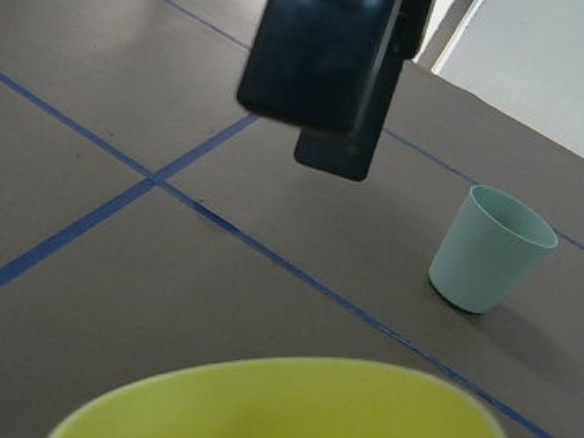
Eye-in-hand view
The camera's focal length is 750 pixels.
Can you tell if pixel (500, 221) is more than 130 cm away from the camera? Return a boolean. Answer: false
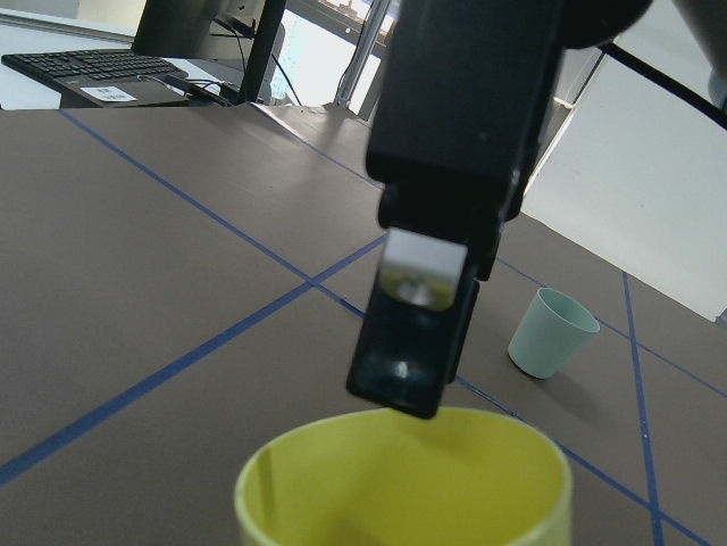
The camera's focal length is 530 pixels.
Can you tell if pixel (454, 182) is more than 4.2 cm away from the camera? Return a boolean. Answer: true
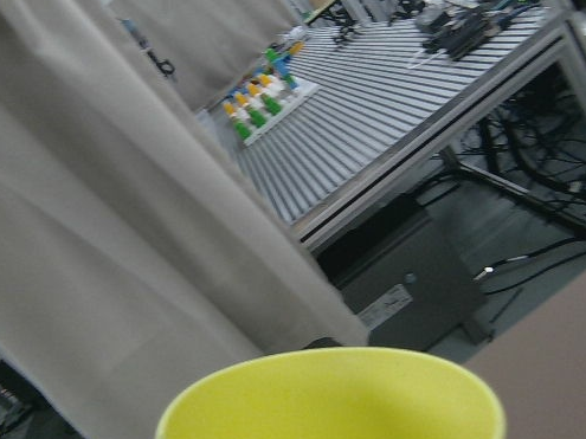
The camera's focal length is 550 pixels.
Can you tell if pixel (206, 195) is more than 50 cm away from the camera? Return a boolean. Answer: true
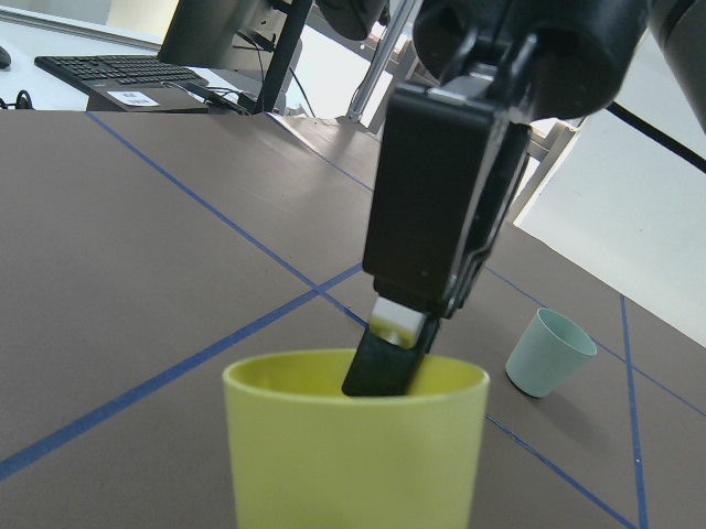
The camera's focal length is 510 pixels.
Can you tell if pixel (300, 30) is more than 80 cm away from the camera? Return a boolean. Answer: true
